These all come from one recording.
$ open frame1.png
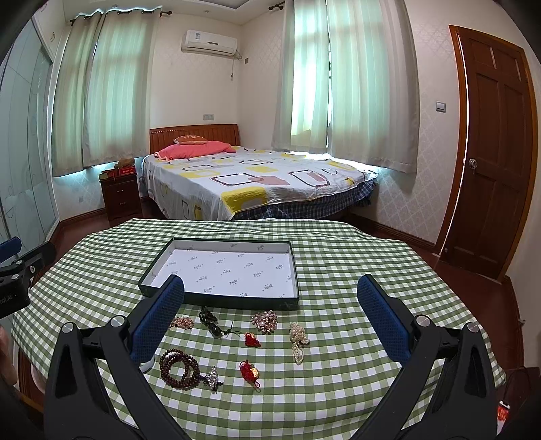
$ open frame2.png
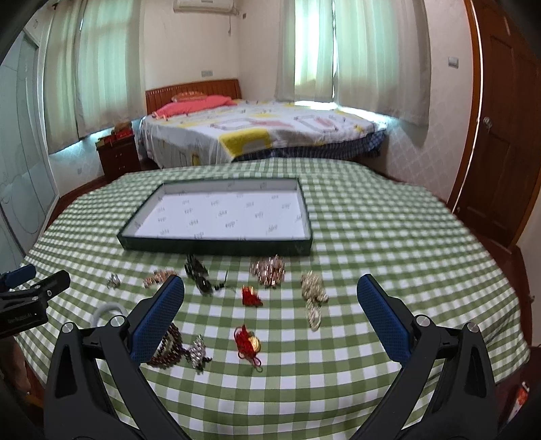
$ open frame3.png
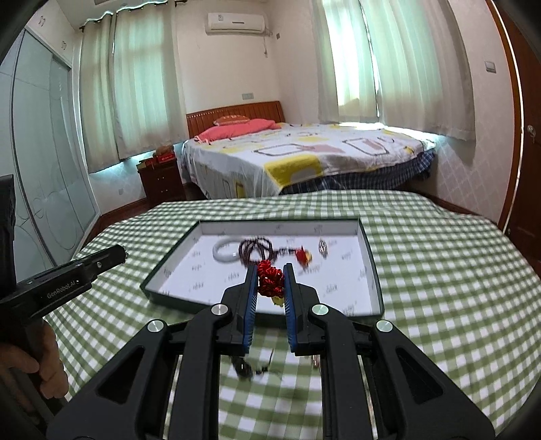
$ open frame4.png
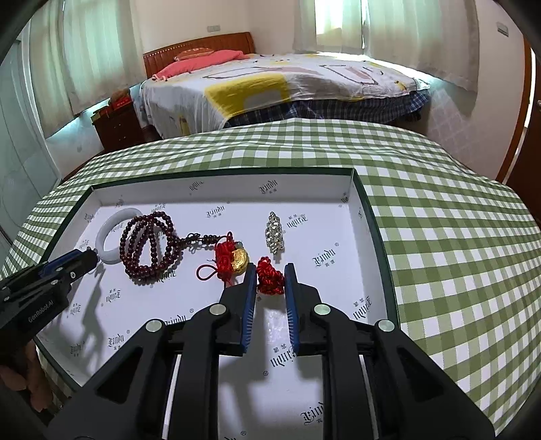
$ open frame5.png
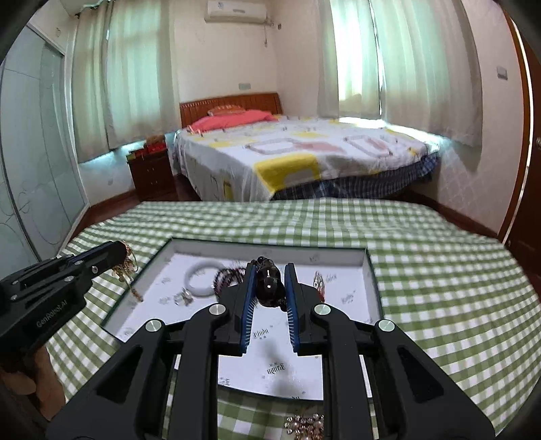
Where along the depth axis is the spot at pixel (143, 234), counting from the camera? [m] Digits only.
0.429
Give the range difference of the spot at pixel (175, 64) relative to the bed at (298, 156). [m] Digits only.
1.065
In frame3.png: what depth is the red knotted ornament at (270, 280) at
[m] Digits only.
0.116
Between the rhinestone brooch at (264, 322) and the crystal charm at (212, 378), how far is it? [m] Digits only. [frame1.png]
0.137
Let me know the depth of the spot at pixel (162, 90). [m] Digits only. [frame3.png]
1.910
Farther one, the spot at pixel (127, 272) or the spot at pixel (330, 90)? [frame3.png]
spot at pixel (330, 90)
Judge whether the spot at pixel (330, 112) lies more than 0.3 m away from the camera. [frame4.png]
yes
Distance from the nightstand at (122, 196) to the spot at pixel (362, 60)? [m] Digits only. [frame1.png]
2.782
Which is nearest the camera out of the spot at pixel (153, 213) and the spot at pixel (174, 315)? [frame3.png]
spot at pixel (174, 315)
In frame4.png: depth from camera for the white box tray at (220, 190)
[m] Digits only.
0.197
